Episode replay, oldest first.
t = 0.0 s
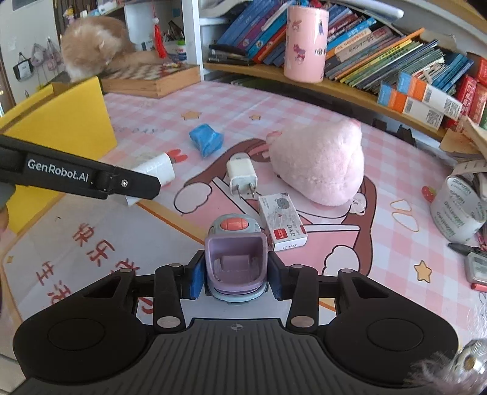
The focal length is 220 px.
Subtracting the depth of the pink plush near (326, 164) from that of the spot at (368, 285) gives -109 mm.
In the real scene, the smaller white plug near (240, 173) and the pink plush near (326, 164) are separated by 82 mm, point to point.
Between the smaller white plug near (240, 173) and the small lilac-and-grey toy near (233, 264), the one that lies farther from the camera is the smaller white plug.
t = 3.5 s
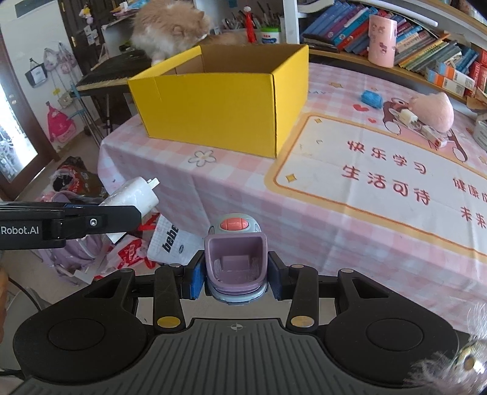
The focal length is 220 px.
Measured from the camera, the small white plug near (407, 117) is 316 mm away.
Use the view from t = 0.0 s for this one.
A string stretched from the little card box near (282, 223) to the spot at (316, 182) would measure 47 mm.
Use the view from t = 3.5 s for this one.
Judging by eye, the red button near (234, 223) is 128 mm from the camera.
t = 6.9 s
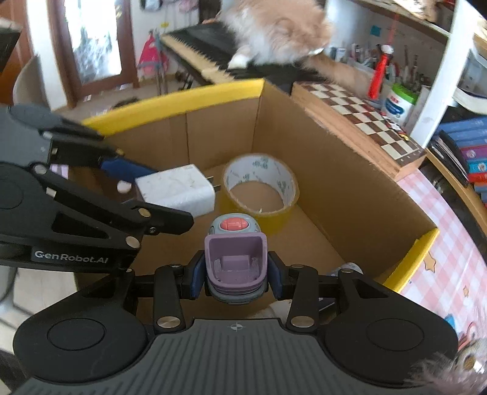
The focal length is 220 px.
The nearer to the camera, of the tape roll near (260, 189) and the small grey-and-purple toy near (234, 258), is the small grey-and-purple toy.
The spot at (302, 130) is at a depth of 214 mm.
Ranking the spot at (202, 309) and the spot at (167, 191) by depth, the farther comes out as the spot at (202, 309).
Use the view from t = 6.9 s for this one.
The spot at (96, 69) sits 1847 mm from the camera.
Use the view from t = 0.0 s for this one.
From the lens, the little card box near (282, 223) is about 189 mm away.
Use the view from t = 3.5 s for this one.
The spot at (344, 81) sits 480 mm from the camera.
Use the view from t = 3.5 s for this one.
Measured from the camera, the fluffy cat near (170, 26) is 544 mm away.
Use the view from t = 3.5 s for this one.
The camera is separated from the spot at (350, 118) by 352 mm.
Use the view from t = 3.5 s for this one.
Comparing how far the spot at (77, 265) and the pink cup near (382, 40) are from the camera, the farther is the spot at (77, 265).
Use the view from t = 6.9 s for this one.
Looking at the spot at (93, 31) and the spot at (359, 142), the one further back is the spot at (93, 31).
